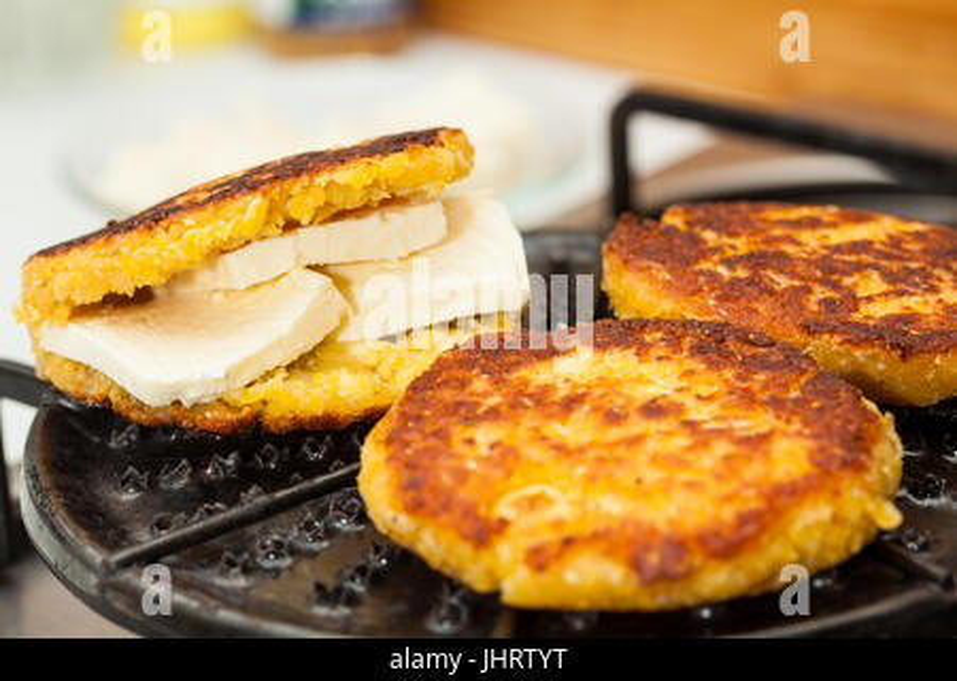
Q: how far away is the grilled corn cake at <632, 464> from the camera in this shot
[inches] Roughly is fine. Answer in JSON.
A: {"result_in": 13}
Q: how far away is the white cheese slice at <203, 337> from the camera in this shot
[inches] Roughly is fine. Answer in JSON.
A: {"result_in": 15}
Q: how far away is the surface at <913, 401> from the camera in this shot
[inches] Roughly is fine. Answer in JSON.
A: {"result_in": 15}
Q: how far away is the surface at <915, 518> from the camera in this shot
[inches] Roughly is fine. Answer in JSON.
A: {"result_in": 14}
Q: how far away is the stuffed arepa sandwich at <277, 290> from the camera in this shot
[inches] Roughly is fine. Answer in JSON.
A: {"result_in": 15}
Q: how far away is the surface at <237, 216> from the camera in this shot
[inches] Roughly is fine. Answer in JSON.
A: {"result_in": 15}
